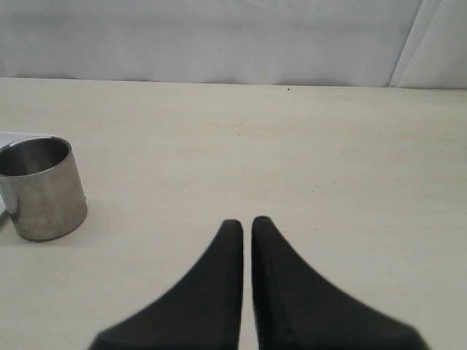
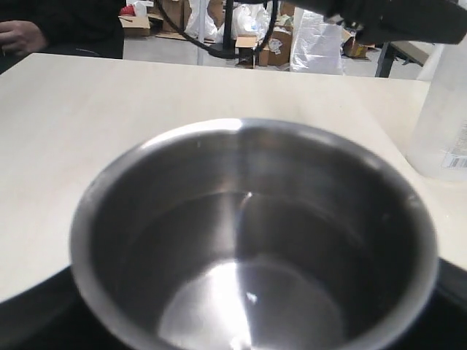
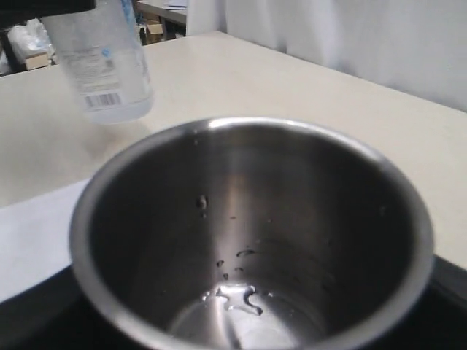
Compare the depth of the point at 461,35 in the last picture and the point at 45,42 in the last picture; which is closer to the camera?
the point at 461,35 in the last picture
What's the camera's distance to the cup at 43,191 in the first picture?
0.332 meters
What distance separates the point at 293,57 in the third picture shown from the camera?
0.608 meters
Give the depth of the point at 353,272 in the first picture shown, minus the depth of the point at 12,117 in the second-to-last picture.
-0.051 meters
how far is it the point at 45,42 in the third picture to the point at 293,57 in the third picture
2.788 meters
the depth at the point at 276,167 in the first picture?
0.473 meters
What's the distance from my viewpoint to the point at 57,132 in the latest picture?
0.423 meters
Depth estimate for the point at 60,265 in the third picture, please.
0.253 meters
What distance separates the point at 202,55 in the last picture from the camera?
0.648 meters
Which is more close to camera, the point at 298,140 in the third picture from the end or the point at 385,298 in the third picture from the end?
the point at 385,298 in the third picture from the end
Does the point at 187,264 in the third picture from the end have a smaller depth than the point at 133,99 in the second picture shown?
yes
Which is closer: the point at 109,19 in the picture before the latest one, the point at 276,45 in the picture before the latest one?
the point at 109,19 in the picture before the latest one
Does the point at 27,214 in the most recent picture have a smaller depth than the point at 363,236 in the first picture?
yes
